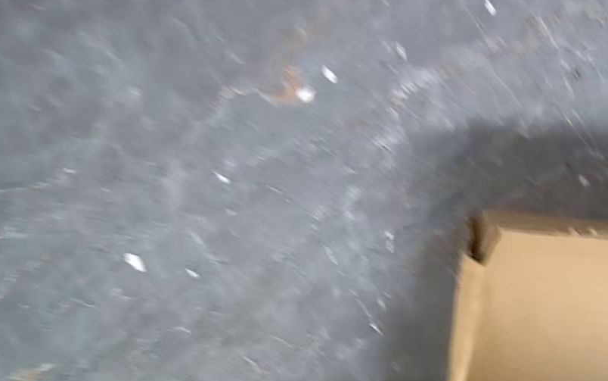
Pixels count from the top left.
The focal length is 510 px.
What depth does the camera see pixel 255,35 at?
approx. 236 millimeters

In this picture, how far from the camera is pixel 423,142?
approx. 225 millimeters

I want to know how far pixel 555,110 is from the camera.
approx. 206 millimeters

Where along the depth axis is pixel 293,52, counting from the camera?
approx. 233 millimeters

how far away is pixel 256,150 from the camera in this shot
approx. 249 millimeters

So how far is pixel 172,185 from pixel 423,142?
approx. 129 millimeters

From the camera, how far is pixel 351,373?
approx. 262 millimeters

